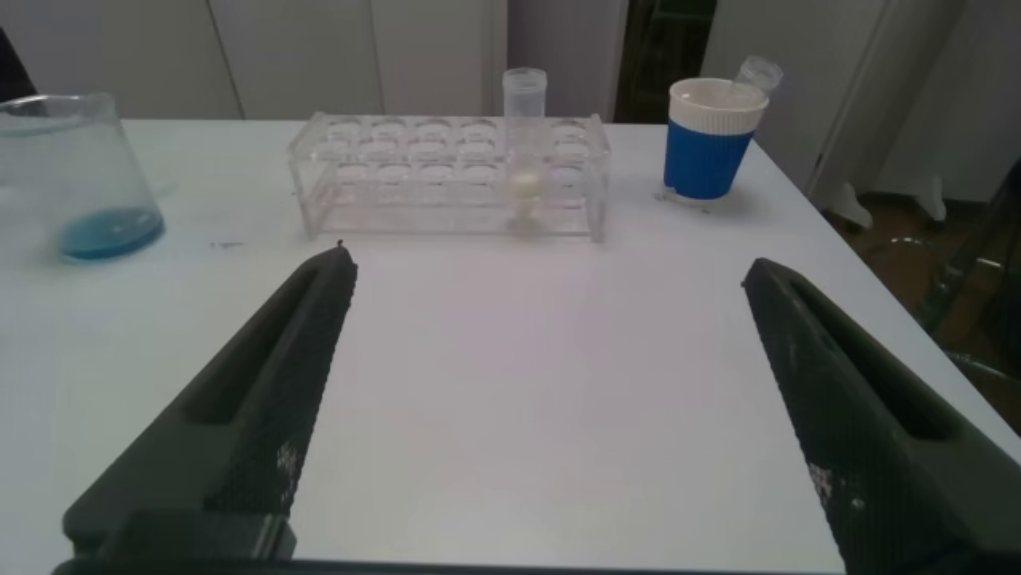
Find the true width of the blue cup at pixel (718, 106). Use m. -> Around 0.062 metres.
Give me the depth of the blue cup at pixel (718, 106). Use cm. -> Around 43.6 centimetres.
